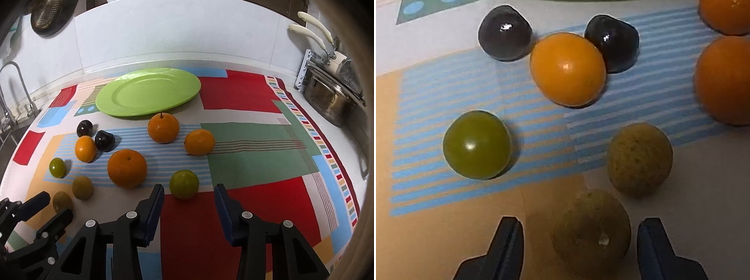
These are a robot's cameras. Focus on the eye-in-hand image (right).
> Width of the speckled fruit located at [592, 233] please.
26 mm
> Work out how far the speckled fruit located at [592, 233] is from the camera's viewpoint.
114 mm
> Estimate depth: the oranges located at [738, 81].
143 mm
